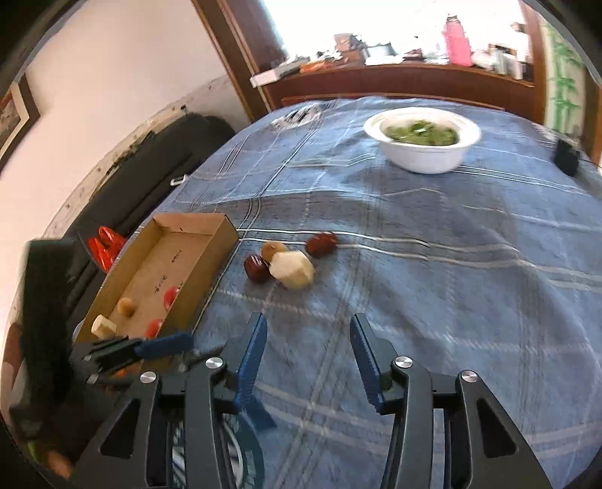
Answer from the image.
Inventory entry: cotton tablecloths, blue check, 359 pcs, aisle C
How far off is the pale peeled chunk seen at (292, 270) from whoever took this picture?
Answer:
189 millimeters
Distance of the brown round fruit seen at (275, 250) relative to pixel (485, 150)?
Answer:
343 millimeters
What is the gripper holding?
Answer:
Nothing
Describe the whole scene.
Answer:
A table covered with a blue checked cloth holds an open cardboard box with small items inside, a few reddish-brown and pale pieces beside it, and a white bowl of something green. Gripper fingers with blue tips come in from the bottom of the view. Behind the table are a dark padded seat and a wooden ledge cluttered with objects, including something pink.
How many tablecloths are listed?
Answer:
359 pcs
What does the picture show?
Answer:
Black and blue gripper fingers reach over a table with a blue checked cloth, where a few small round items, an open cardboard box and a white bowl sit.
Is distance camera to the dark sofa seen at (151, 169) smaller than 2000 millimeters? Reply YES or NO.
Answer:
YES
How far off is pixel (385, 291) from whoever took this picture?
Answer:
176 millimeters
